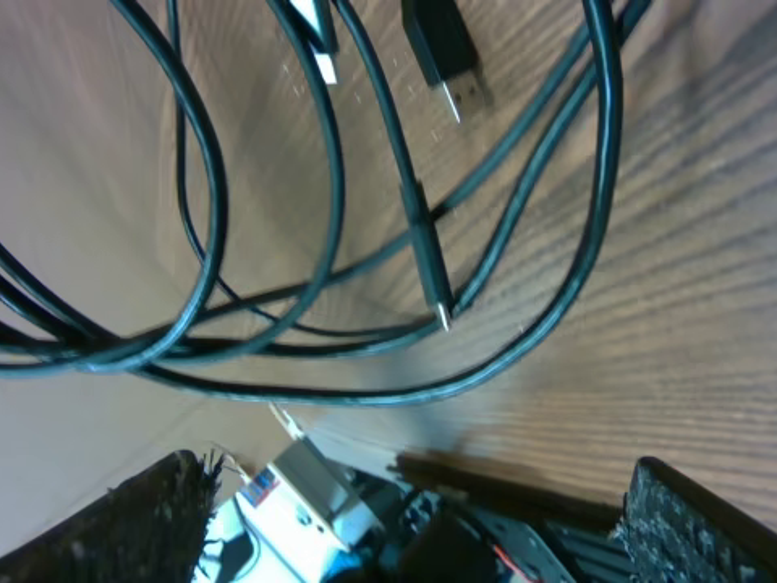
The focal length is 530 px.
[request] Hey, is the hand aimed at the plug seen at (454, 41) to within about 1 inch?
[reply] No
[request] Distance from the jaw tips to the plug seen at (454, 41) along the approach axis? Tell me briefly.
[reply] Estimated 4.2 inches.
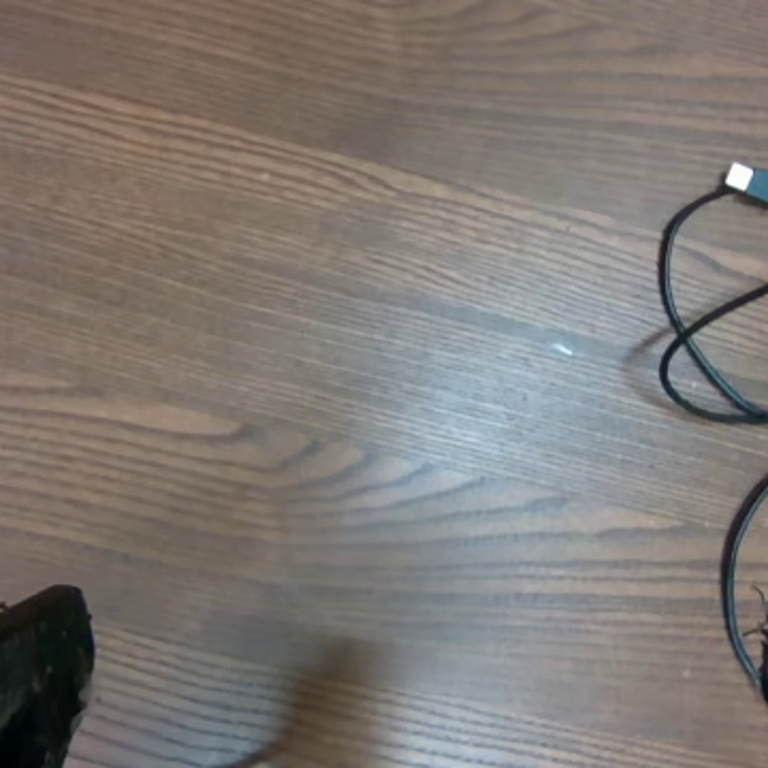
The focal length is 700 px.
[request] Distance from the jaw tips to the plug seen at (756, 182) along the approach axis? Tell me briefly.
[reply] Estimated 13.5 inches.
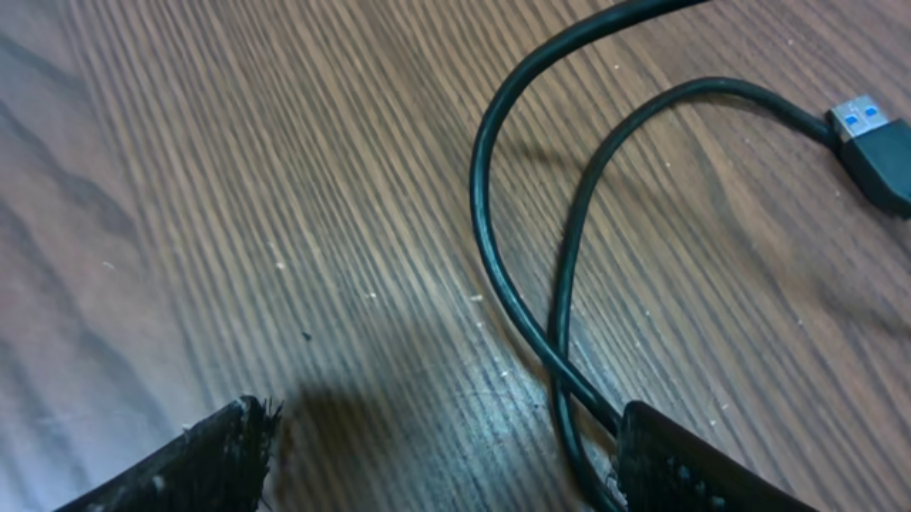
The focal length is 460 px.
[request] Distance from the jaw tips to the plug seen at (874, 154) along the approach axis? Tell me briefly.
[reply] Estimated 2.7 inches.
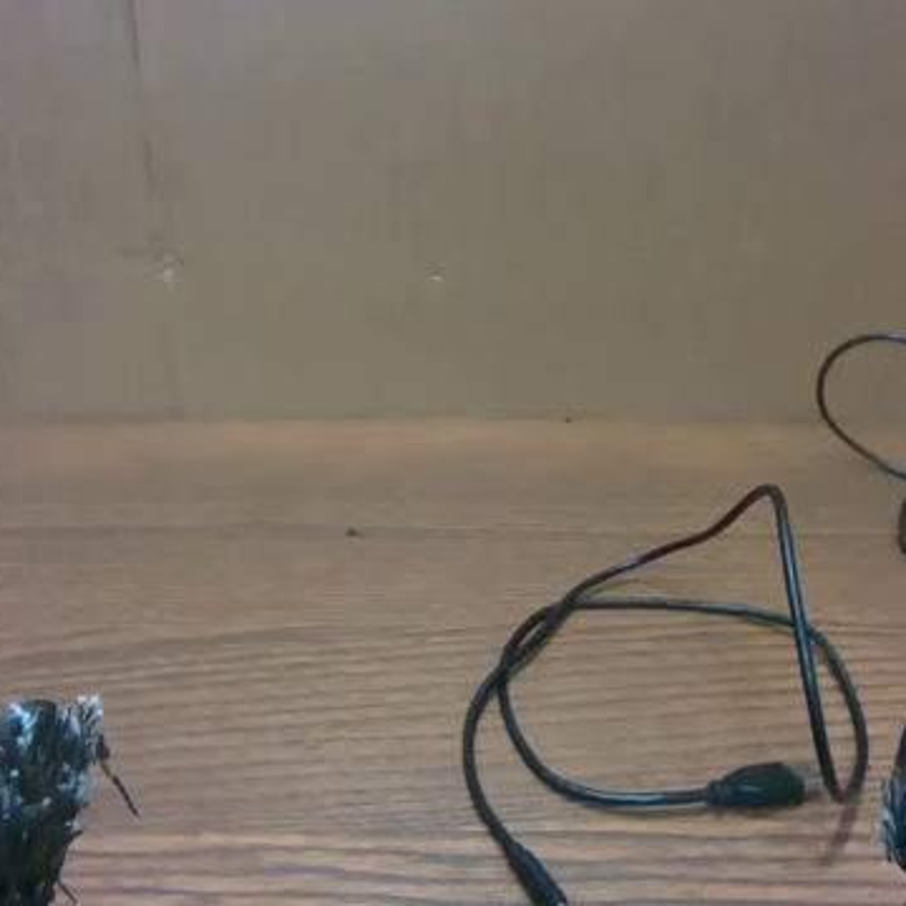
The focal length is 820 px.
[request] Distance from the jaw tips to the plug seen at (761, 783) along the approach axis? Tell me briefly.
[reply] Estimated 6.2 inches.
